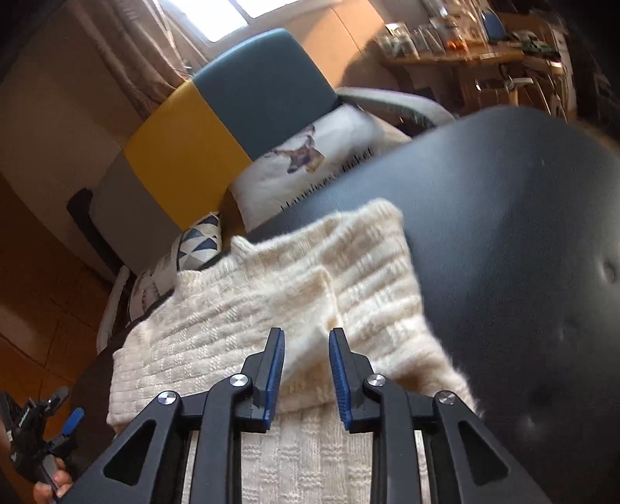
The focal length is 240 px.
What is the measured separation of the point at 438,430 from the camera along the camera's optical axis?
5.5 centimetres

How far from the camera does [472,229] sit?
171 mm

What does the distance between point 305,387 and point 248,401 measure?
78mm

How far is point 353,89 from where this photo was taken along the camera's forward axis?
61.2 centimetres

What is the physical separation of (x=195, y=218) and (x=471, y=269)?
0.882 m

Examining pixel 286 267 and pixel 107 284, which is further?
pixel 107 284

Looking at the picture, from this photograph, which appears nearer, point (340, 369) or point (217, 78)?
point (340, 369)

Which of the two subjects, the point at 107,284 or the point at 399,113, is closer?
the point at 399,113

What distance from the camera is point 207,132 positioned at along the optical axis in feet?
2.147

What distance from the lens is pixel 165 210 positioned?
2.548 ft

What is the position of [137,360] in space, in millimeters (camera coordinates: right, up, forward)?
(-235, -127, 253)

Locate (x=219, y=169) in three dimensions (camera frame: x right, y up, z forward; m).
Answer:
(-0.297, 0.347, 0.732)

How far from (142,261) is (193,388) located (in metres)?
0.939

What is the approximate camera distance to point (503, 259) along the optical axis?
0.466 feet

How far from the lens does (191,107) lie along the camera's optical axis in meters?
0.600

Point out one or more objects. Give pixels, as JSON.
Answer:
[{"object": "black seat", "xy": [523, 233]}]

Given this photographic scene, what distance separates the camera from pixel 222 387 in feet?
0.244

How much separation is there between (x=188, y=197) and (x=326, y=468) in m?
0.882
